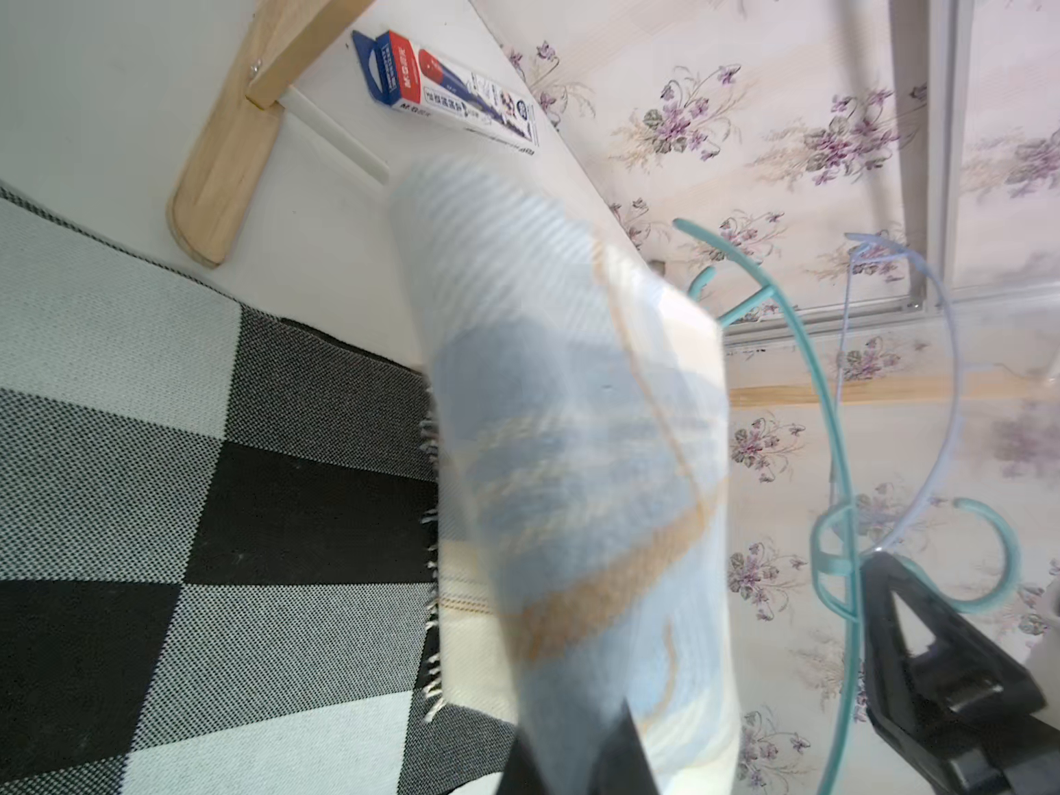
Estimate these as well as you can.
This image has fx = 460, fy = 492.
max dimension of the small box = 0.190 m
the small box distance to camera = 0.377 m
